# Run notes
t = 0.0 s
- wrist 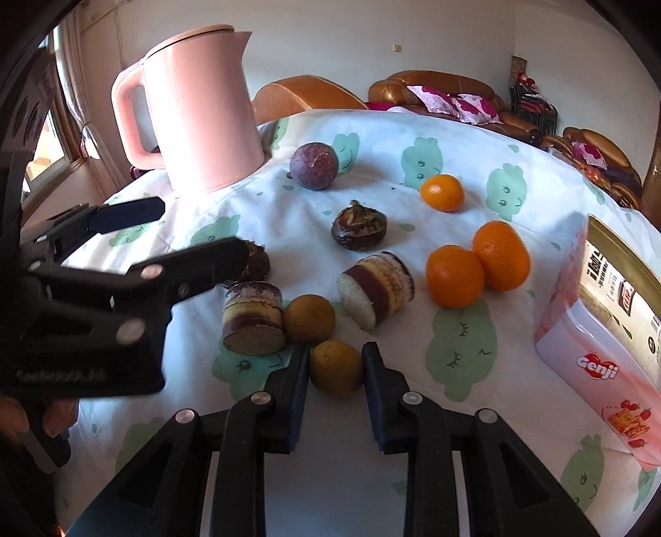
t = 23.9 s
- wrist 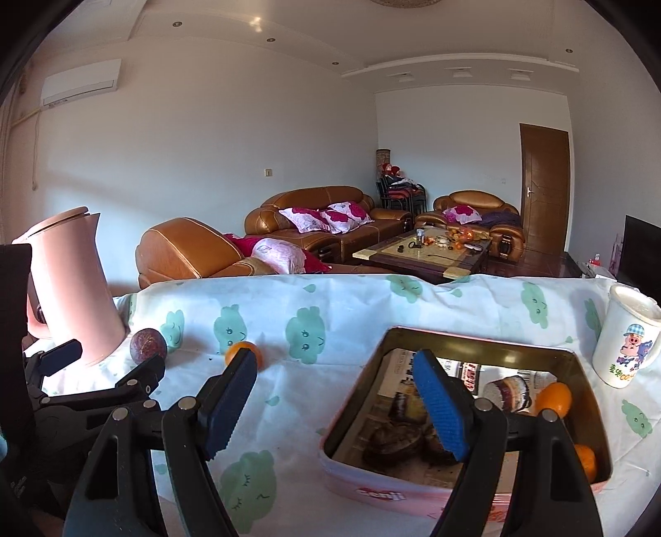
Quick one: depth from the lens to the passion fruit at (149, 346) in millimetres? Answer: Roughly 223 mm from the viewpoint.
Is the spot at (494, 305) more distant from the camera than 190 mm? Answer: yes
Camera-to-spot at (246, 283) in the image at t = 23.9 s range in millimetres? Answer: Roughly 310 mm from the viewpoint.
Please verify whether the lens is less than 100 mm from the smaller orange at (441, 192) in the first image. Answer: no
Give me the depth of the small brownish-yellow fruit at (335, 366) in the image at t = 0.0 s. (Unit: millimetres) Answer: About 102 mm.
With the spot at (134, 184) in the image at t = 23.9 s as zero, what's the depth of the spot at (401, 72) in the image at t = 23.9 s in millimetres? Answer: Close to 1289 mm.
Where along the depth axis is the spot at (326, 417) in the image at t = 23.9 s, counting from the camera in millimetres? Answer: 193 mm.
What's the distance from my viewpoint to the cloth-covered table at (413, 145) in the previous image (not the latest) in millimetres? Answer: 226 mm, roughly.
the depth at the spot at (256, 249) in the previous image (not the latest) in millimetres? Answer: I'd say 165 mm.
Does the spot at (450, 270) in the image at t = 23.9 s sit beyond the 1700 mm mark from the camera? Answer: no
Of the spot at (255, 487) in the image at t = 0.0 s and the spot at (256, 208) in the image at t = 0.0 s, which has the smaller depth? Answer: Should be the spot at (255, 487) in the image at t = 0.0 s.
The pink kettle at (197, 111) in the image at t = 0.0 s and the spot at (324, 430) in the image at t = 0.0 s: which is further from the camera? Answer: It's the pink kettle at (197, 111) in the image at t = 0.0 s.
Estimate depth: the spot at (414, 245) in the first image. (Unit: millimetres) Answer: Estimated at 182 mm.
